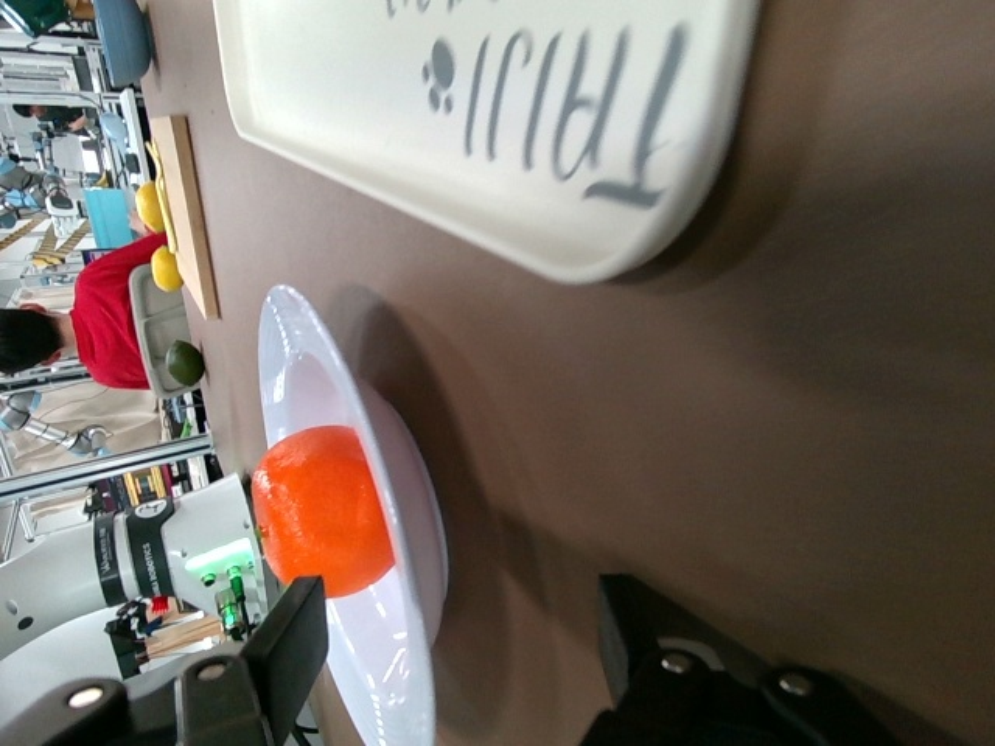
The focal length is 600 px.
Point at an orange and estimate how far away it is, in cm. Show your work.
Pixel: (319, 516)
Endpoints: (295, 433), (340, 595)
Size in pixels = sqrt((340 - 295)^2 + (595 - 433)^2) = 168 px
Real size ≈ 6.8 cm
Depth = focal length * real size / size in pixels = 600 * 6.8 / 168 = 24.3 cm
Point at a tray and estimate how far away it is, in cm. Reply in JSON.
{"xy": [551, 131], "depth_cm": 13.4}
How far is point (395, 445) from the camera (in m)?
0.21
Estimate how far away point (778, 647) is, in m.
0.11
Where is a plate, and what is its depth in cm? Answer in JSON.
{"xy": [384, 625], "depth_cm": 29.2}
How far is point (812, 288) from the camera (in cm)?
9.3
